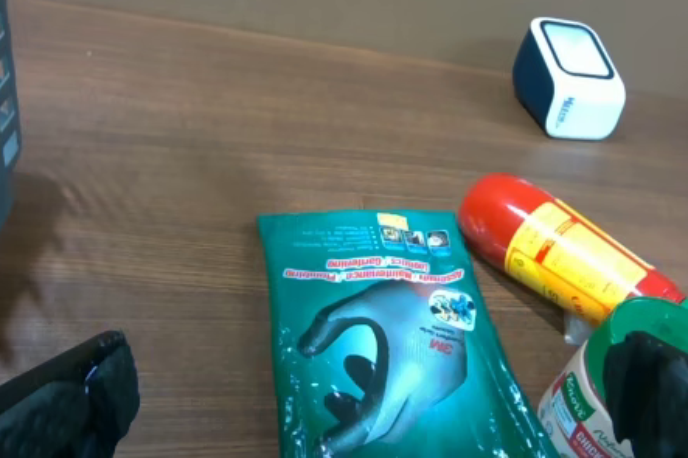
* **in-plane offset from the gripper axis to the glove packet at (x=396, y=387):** right by 0.9 cm and down by 12.7 cm
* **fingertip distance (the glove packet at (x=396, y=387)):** 16.6 cm
